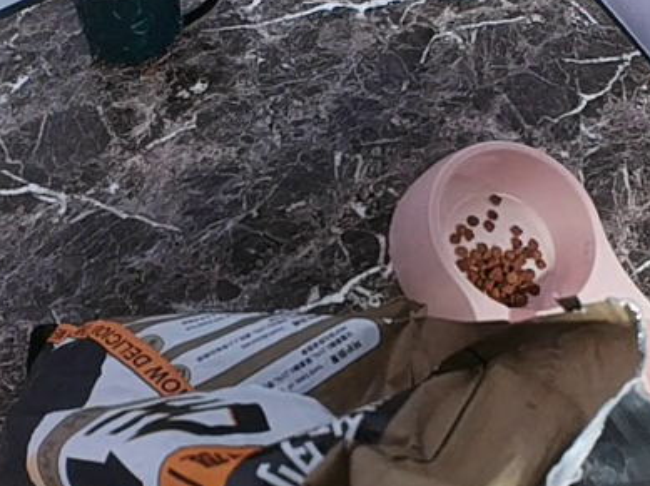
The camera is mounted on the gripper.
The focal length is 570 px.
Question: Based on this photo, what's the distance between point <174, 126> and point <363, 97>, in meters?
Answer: 0.15 meters

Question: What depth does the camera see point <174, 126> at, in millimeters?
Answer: 430 millimeters

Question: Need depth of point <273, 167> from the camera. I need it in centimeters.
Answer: 43 centimeters

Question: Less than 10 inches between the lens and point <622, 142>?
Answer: no

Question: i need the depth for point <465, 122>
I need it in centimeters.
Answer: 47 centimeters

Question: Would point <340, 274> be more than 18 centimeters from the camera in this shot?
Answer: yes

